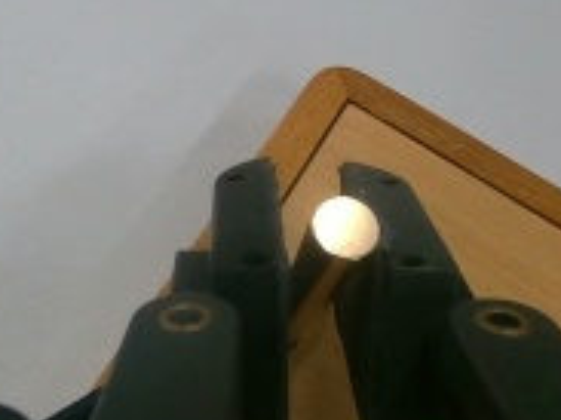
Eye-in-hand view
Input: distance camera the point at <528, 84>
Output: Around 7.6 in.
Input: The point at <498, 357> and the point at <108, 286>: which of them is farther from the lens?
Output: It would be the point at <108, 286>.
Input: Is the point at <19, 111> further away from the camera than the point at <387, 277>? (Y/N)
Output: Y
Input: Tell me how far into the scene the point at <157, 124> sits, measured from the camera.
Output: Maybe 5.7 in.
